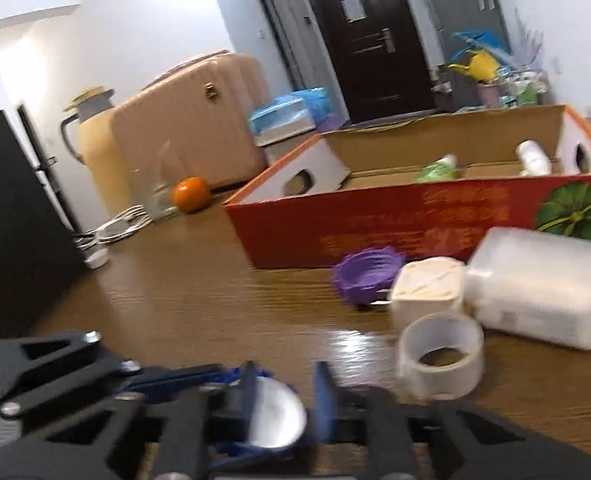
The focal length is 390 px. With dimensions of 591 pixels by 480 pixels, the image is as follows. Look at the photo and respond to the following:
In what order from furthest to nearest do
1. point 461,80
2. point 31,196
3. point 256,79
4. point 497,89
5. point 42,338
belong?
1. point 461,80
2. point 497,89
3. point 256,79
4. point 31,196
5. point 42,338

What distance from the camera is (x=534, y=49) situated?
5.368ft

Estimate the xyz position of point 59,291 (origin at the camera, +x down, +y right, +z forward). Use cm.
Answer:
(7.3, -37.0, 52.1)

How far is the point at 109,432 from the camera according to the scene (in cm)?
6.6

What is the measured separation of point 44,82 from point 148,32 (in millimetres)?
1570

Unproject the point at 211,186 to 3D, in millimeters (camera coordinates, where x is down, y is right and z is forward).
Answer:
(-98, -152, 685)

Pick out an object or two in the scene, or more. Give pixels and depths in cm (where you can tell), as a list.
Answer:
- cream box (426, 292): 20.4 cm
- white container (540, 287): 16.9 cm
- purple ribbed cap (366, 274): 27.3 cm
- white bottle (534, 158): 33.9 cm
- tape roll (441, 362)
- red cardboard box (420, 227): 26.5 cm

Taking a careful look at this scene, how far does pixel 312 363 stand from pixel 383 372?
0.05m

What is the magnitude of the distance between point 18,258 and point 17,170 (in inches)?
5.70

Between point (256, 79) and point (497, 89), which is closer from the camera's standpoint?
point (256, 79)

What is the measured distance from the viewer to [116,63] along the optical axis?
9.564 feet

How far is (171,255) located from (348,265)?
0.29 meters

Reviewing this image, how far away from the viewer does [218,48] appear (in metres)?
2.60

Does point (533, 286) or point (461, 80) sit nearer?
point (533, 286)

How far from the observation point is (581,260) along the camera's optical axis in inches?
6.61

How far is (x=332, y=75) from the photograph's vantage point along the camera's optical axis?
4560 mm

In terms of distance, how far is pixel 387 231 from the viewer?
0.922ft

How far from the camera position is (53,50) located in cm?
302.9
